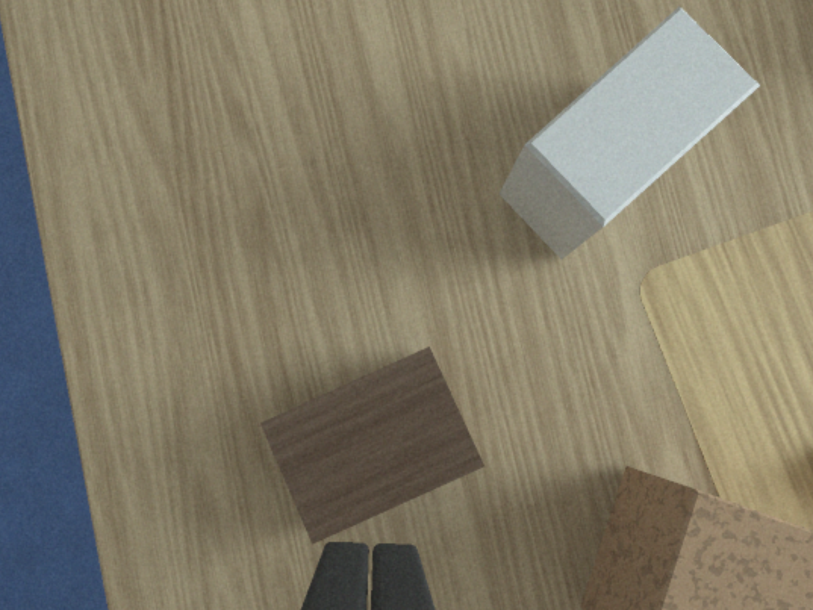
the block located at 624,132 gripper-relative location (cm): 8 right, 11 up, 8 forward
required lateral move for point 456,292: right
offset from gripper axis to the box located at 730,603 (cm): 11 right, 3 down
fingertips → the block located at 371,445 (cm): 8
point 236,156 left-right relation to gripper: left
